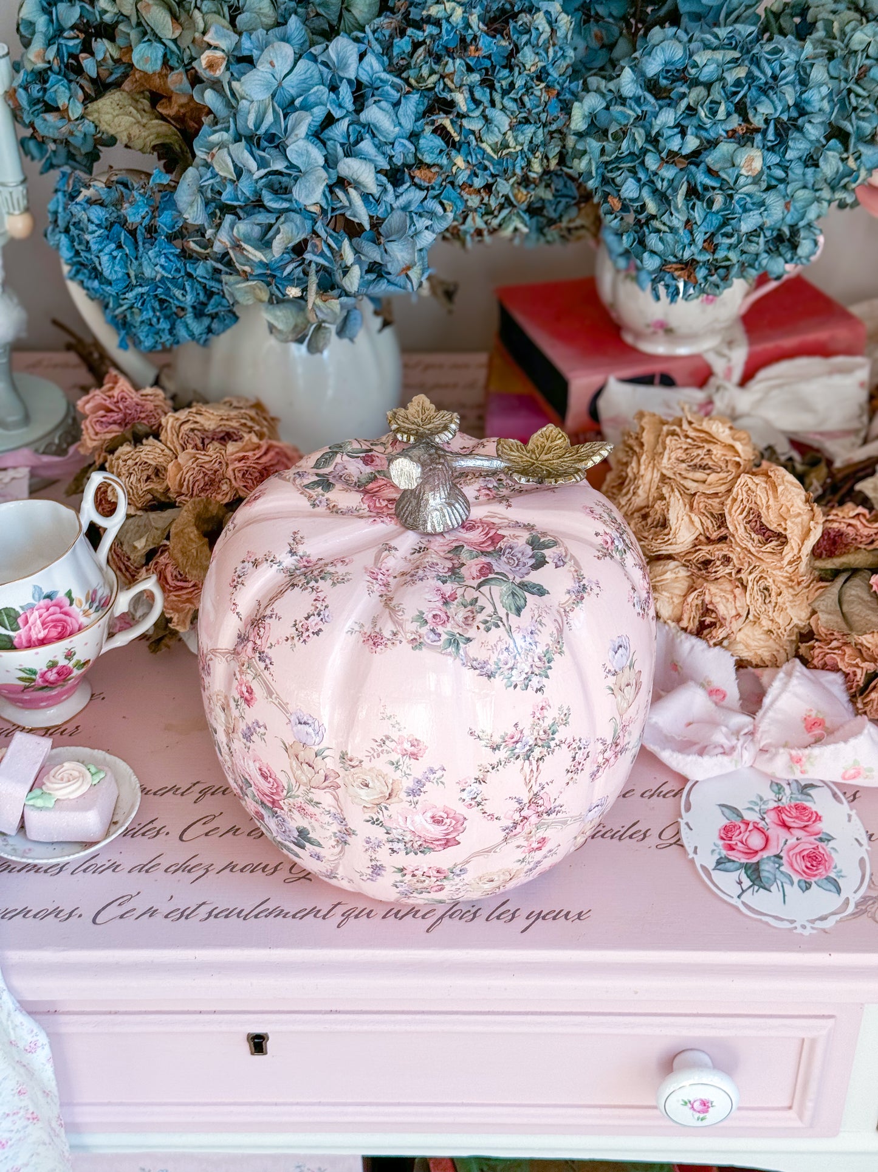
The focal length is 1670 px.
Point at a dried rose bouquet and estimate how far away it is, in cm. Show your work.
Pixel: (175, 481)
Edge pixels: (166, 396), (171, 640)
Apparent size = sqrt((171 - 166)^2 + (640 - 396)^2) = 244 px
Physical size ≈ 13.3 cm
Depth = focal length * physical size / apparent size = 1670 * 13.3 / 244 = 91.0 cm
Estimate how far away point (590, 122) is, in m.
0.845
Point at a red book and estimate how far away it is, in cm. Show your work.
Pixel: (598, 351)
Edge pixels: (490, 385), (861, 322)
Apparent size = sqrt((861 - 490)^2 + (385 - 322)^2) = 376 px
Physical size ≈ 24.4 cm
Depth = focal length * physical size / apparent size = 1670 * 24.4 / 376 = 108.4 cm
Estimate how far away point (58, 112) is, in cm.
86.5
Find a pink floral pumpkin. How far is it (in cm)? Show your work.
Pixel: (424, 674)
Edge pixels: (203, 604), (638, 741)
Apparent size = sqrt((638 - 203)^2 + (741 - 604)^2) = 456 px
Physical size ≈ 20.6 cm
Depth = focal length * physical size / apparent size = 1670 * 20.6 / 456 = 75.4 cm
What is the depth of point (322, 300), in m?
0.831
